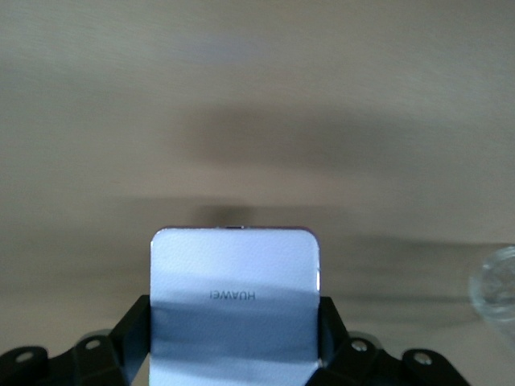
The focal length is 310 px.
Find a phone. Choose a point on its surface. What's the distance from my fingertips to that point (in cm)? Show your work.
Where the fingertips would meet: at (239, 307), depth ≈ 16.4 cm
Phone: at (235, 291), depth ≈ 13.5 cm
Ahead = object depth − fingertip depth = 13.5 − 16.4 = -2.9 cm
Right of the fingertips ≈ 0.0 cm
Down from the fingertips ≈ -1.8 cm
Straight-line distance = √(ahead² + right² + down²) = √((-2.9)² + 0.0² + (-1.8)²) = 3.4 cm
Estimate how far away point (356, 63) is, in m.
0.173
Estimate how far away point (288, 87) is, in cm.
17.4
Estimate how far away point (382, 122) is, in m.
0.184
